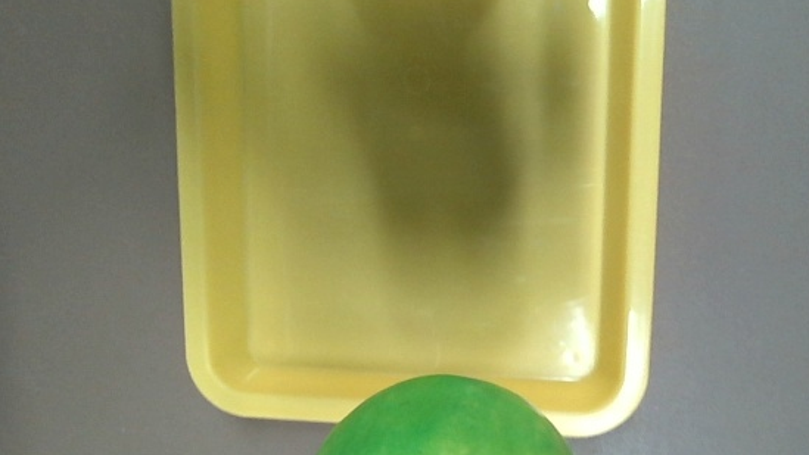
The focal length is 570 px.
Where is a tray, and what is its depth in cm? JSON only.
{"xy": [417, 127], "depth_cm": 32.5}
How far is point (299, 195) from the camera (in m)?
0.339
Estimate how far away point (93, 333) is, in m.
0.371
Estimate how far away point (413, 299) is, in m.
0.336
